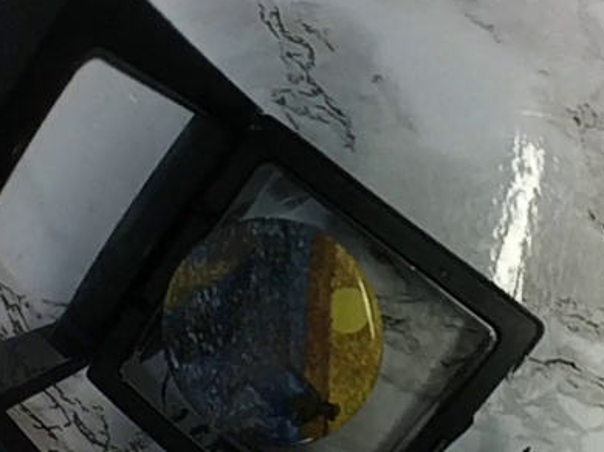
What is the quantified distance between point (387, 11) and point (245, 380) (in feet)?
0.29

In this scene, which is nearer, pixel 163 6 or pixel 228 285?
pixel 228 285

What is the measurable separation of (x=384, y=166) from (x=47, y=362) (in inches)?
3.36

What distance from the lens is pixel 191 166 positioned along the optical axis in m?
0.11

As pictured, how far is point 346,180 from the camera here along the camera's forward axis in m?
0.11

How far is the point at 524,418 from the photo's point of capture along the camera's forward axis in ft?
0.33

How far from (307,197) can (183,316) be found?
1.45 inches

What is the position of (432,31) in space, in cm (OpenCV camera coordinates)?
(3.0, -4.5, 11.3)

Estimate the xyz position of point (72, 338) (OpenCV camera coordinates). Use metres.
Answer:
(-0.054, 0.026, 0.113)

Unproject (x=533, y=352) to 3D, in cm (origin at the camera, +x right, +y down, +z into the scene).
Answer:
(4.9, 2.8, 10.3)

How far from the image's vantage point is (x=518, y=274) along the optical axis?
4.14 inches

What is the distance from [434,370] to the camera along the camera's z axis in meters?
0.11

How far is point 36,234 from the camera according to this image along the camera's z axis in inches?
4.87

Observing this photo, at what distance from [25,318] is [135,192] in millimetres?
45

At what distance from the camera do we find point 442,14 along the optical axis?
113 millimetres

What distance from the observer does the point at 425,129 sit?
111mm

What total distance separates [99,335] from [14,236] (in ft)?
0.12

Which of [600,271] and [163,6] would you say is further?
[163,6]

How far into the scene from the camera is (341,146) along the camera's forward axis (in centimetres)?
11.4
